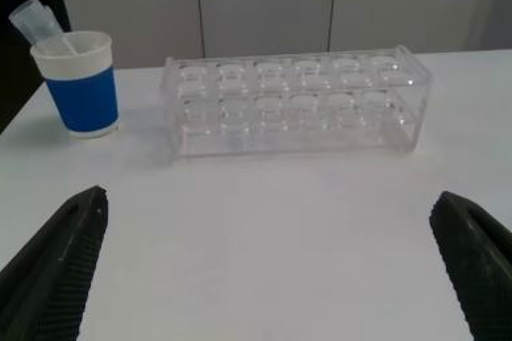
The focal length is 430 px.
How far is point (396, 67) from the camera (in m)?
0.38
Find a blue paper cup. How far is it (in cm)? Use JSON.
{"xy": [76, 74], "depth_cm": 40.7}
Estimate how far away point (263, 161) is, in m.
0.41
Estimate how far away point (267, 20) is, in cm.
129.7
